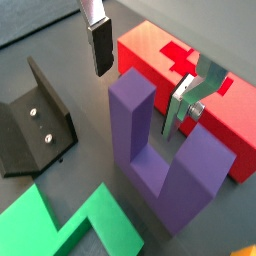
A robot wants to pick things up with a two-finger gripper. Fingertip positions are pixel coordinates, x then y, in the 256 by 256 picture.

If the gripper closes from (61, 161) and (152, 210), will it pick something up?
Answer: No

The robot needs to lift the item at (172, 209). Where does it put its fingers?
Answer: [[98, 106], [165, 133]]

